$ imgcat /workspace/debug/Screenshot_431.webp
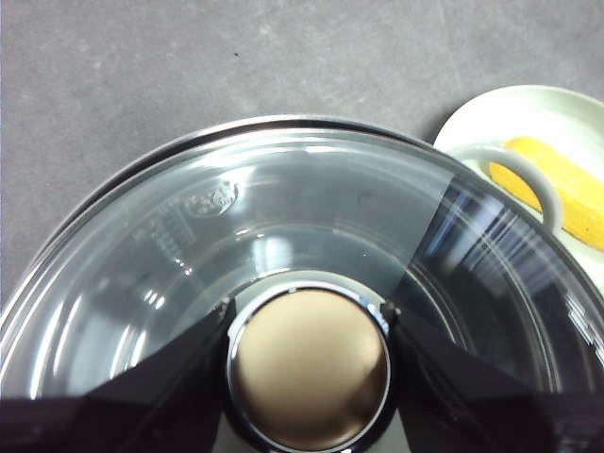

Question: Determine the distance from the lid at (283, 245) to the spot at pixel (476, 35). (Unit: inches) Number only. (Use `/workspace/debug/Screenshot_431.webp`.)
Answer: 13.9

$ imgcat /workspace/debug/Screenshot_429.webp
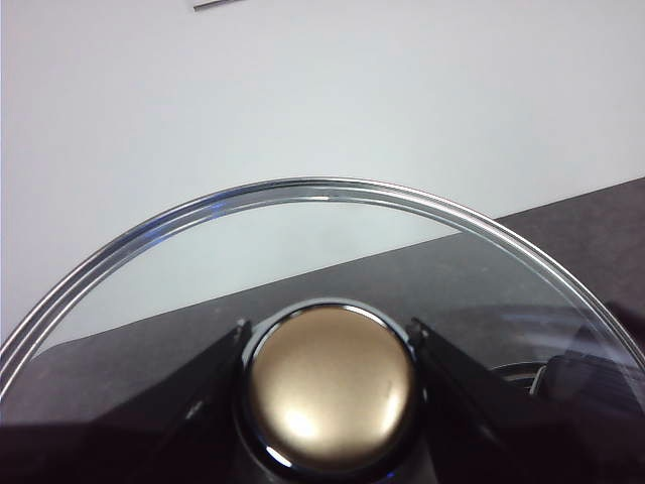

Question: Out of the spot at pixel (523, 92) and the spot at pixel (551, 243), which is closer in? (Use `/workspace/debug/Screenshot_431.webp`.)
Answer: spot at pixel (551, 243)

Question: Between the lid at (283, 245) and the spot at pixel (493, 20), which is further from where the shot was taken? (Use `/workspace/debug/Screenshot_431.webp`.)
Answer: spot at pixel (493, 20)

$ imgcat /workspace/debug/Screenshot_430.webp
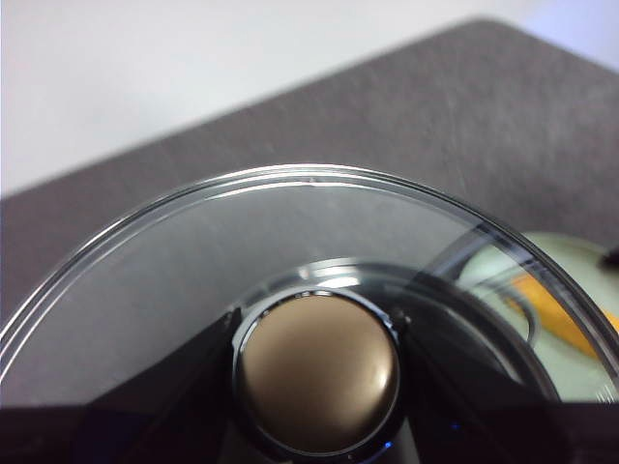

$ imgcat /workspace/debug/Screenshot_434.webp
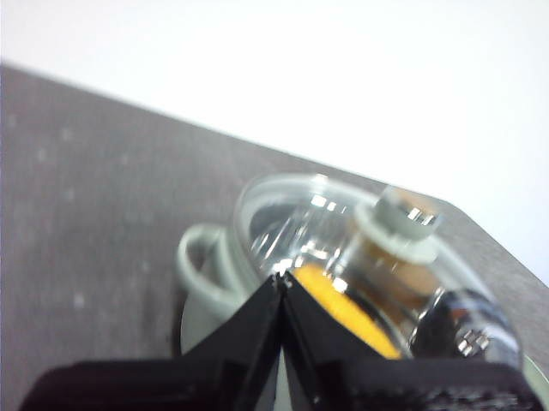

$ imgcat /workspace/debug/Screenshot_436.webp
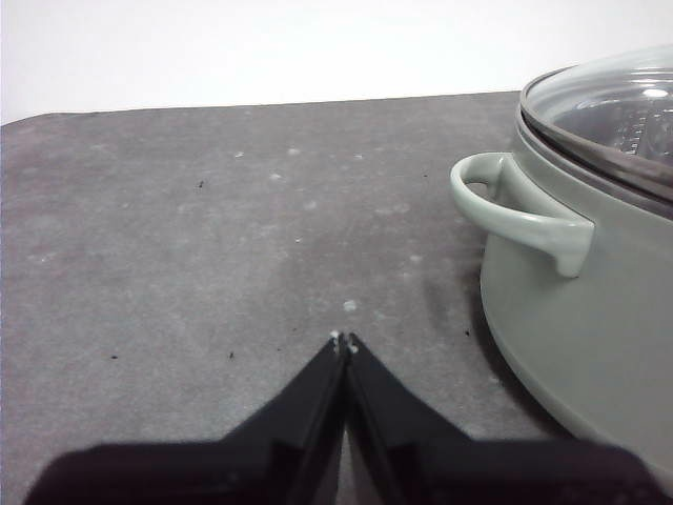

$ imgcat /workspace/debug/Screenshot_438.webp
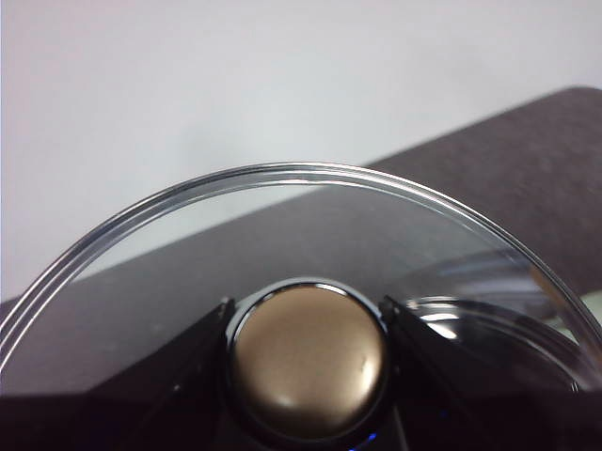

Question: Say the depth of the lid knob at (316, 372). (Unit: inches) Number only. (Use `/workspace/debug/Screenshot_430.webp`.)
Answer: 3.9

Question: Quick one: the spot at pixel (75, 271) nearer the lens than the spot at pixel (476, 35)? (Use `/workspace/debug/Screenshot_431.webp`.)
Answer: yes

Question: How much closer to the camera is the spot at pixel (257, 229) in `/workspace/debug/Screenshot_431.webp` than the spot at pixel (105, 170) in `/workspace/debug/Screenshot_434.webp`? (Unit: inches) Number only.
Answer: 13.7

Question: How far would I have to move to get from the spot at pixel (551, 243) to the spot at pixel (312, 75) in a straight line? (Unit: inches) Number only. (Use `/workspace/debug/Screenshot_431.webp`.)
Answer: 11.0

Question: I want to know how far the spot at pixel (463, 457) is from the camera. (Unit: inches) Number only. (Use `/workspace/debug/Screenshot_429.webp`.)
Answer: 3.7

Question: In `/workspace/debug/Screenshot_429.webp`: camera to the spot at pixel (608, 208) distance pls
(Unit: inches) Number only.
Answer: 34.2

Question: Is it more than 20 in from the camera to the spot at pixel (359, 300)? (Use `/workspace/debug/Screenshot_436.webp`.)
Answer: no

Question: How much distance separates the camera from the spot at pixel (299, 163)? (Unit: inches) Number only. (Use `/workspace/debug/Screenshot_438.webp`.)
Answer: 7.0

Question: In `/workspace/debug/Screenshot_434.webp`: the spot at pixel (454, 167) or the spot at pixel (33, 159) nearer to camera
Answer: spot at pixel (33, 159)

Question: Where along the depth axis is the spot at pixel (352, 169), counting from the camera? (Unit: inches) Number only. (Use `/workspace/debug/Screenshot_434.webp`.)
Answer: 38.0

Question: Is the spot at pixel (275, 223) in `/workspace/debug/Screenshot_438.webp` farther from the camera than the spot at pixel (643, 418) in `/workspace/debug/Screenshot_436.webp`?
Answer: yes

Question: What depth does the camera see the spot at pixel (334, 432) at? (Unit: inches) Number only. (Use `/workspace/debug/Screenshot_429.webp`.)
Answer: 3.6

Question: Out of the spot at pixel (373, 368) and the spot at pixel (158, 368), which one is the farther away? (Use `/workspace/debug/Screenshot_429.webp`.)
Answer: spot at pixel (158, 368)

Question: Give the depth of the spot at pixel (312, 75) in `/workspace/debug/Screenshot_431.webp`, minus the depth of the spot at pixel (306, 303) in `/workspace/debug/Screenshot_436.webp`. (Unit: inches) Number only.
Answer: 2.2

